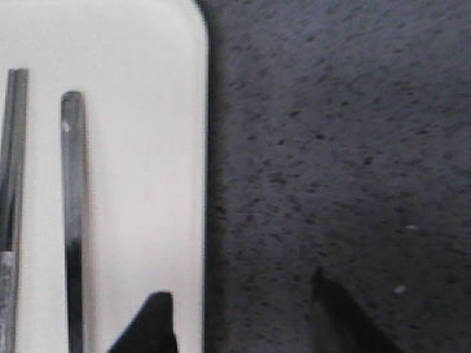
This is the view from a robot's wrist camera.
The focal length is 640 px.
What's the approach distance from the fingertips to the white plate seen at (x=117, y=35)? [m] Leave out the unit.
0.174
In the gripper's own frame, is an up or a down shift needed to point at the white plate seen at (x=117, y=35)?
up
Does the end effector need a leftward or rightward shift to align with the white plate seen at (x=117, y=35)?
left
